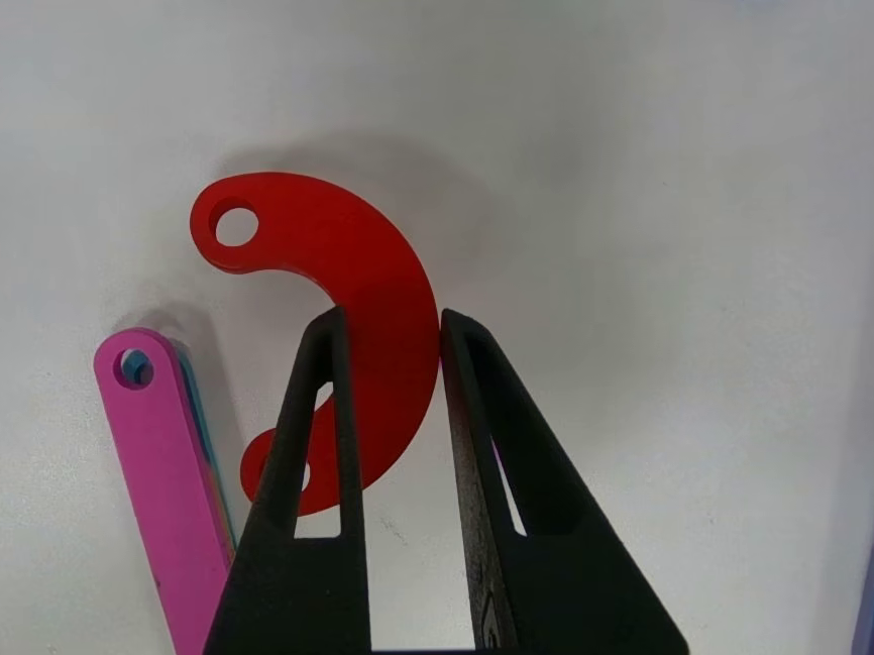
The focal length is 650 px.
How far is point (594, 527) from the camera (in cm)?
7.8
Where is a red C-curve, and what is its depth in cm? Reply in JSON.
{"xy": [327, 238], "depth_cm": 12.9}
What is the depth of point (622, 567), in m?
0.074
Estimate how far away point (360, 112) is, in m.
0.143
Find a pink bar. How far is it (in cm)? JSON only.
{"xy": [147, 410], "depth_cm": 15.3}
